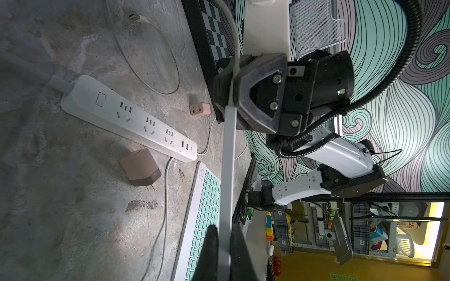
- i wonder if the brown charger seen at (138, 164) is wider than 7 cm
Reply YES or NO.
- NO
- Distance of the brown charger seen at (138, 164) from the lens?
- Its depth is about 21.3 cm.
